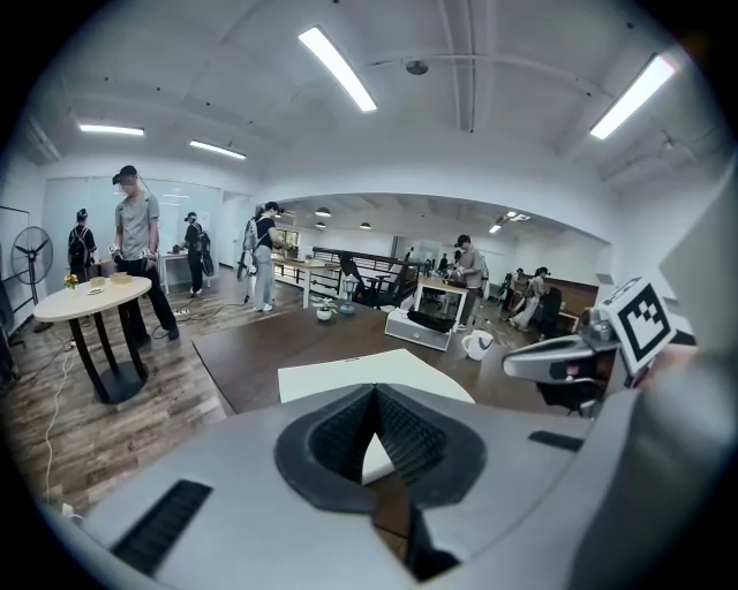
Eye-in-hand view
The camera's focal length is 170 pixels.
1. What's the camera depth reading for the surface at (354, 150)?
approximately 2.80 metres
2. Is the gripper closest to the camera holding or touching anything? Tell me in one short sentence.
It doesn't appear to be holding anything.
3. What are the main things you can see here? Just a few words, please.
People, tables, a fan, a mug, an office chair, ceiling lights
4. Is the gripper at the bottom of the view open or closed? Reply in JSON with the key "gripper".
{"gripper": "closed"}
